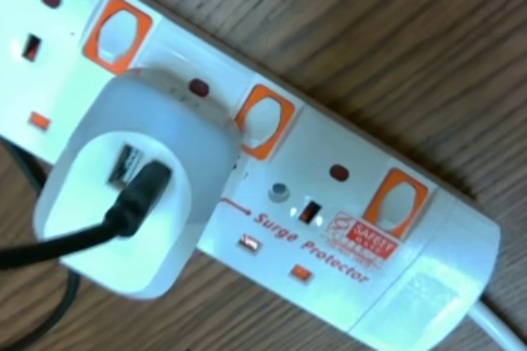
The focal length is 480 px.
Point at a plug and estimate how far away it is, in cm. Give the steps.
Position in the image: (146, 162)
Edges: (66, 144), (210, 216)
Size in pixels = sqrt((210 - 66)**2 + (216 - 144)**2) = 161 px
Real size ~ 4.8 cm
Distance from the camera = focal length * real size / size in pixels = 480 * 4.8 / 161 = 14.3 cm
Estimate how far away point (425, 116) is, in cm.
17.7
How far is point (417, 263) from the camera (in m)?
0.172
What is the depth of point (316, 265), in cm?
17.8
